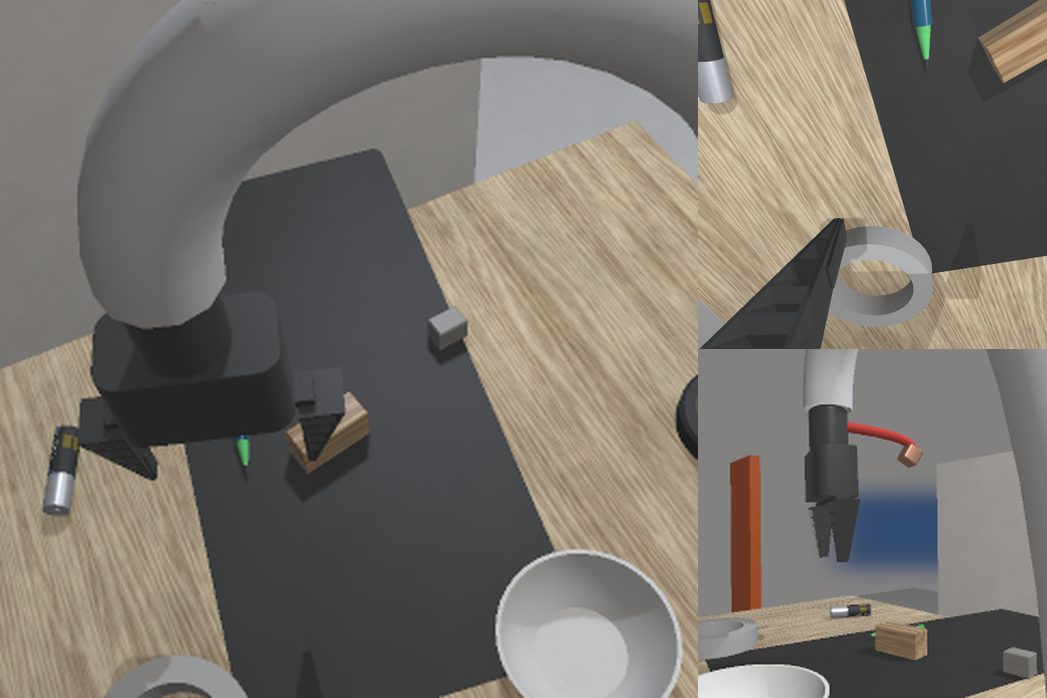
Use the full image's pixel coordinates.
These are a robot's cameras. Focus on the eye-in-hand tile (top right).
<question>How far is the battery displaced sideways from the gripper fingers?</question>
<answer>0.148 m left.</answer>
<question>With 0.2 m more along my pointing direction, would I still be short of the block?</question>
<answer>Nope.</answer>
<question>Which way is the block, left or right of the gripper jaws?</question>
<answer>Right.</answer>
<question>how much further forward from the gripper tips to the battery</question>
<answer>0.094 m.</answer>
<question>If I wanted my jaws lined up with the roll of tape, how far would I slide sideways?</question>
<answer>0.042 m left.</answer>
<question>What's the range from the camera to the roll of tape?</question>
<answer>0.355 m.</answer>
